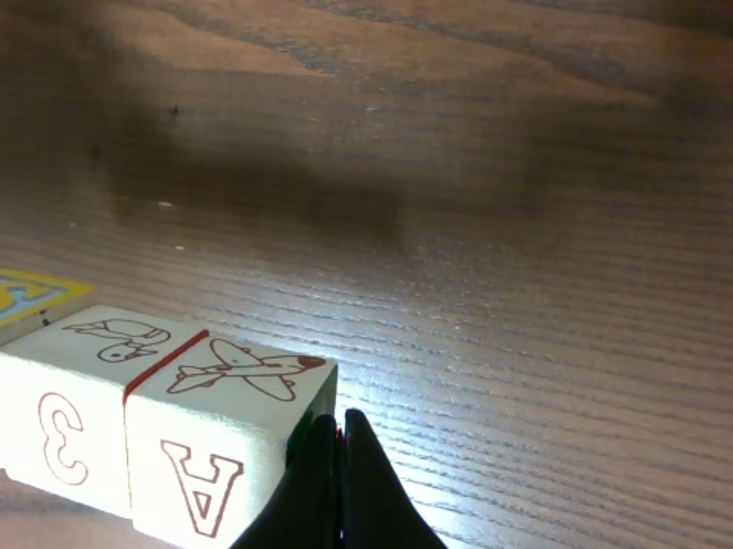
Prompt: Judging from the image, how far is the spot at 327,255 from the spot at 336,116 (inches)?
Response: ~1.9 in.

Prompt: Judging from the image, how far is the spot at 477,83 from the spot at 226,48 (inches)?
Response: ~3.6 in.

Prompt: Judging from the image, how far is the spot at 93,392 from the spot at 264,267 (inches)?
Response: ~3.9 in.

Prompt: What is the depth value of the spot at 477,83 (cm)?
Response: ~16.3 cm.

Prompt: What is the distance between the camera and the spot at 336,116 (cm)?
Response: ~17.2 cm.

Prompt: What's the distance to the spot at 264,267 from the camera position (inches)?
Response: ~7.1 in.

